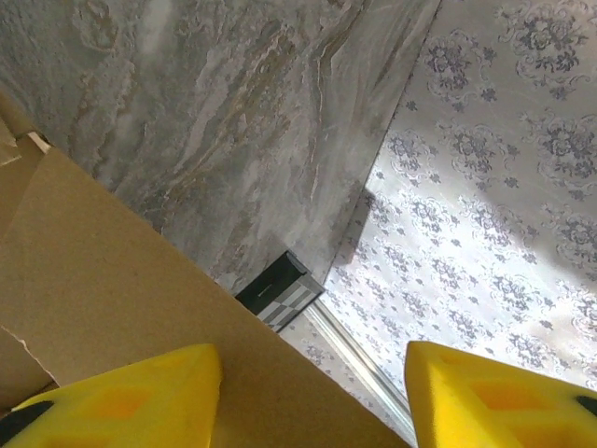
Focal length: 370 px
Of the spot at (540, 315) and the spot at (202, 160), the camera is farther from the spot at (540, 315).
The depth of the spot at (107, 46) is 0.16 meters.
Relative to the camera, the spot at (529, 316) sits at a depth of 0.42 meters.
